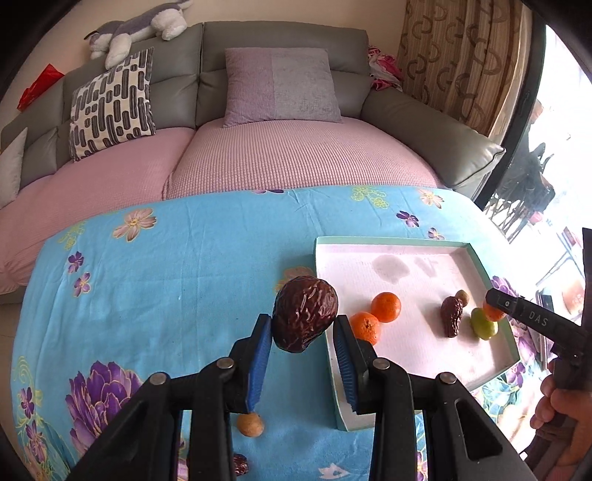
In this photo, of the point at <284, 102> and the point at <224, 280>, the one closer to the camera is the point at <224, 280>.
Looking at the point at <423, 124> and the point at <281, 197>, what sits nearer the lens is the point at <281, 197>.
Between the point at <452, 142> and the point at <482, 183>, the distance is 21.6 centimeters.
